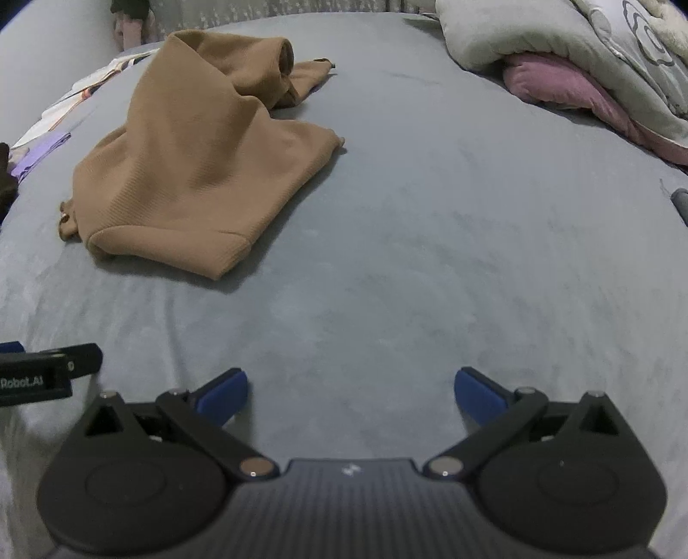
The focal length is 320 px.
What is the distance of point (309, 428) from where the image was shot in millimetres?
128

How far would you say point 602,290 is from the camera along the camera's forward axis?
0.557 feet

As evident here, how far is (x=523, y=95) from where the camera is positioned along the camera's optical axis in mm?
353

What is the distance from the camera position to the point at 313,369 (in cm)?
14.3

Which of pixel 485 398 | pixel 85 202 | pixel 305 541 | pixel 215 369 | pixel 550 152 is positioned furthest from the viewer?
pixel 550 152

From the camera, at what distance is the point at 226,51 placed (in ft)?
0.72

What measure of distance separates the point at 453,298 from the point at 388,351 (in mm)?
47

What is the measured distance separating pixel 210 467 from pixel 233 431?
3.30 inches

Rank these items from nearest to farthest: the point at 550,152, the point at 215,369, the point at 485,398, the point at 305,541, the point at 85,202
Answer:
the point at 305,541, the point at 485,398, the point at 215,369, the point at 85,202, the point at 550,152

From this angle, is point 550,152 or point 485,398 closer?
point 485,398

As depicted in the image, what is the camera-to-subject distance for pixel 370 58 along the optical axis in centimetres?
43.1

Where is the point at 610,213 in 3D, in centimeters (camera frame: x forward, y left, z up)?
(21.6, -24.1, 7.8)

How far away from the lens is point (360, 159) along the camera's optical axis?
0.801ft

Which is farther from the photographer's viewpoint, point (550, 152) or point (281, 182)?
point (550, 152)

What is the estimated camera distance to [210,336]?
160 millimetres

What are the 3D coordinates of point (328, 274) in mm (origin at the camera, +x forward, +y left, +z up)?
(178, 12, 13)

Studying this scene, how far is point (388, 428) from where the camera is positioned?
0.13m

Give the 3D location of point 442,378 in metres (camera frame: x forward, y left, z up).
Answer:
(0.139, -0.042, -0.037)

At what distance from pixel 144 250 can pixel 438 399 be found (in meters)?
0.19

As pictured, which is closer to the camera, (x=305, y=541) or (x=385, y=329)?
(x=305, y=541)

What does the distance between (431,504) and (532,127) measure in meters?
0.41

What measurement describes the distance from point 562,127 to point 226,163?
407 millimetres

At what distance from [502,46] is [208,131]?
444mm
